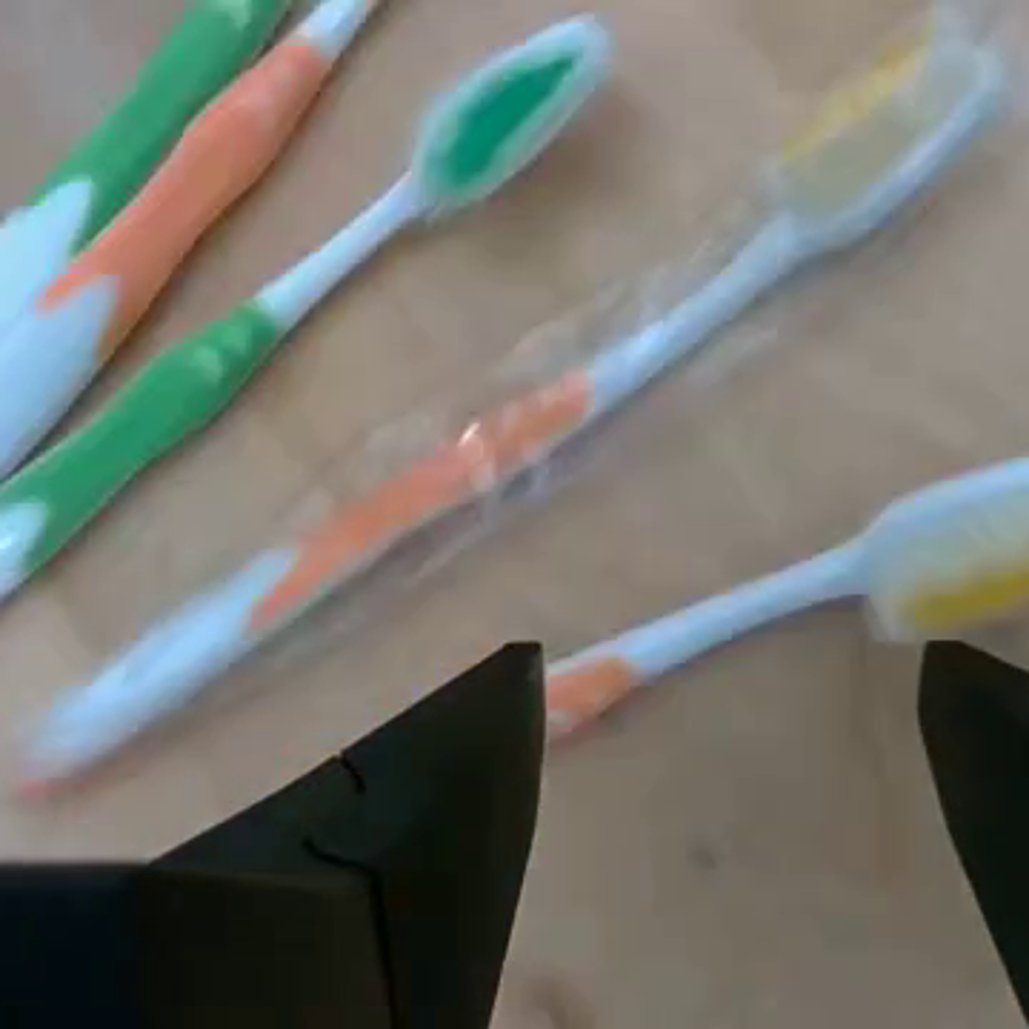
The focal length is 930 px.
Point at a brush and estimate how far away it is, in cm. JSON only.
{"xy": [884, 138], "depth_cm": 12.0}
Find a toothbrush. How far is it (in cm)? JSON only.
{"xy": [510, 104], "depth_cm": 12.5}
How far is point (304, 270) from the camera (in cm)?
14.1
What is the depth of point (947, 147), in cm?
11.8
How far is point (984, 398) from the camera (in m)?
0.12
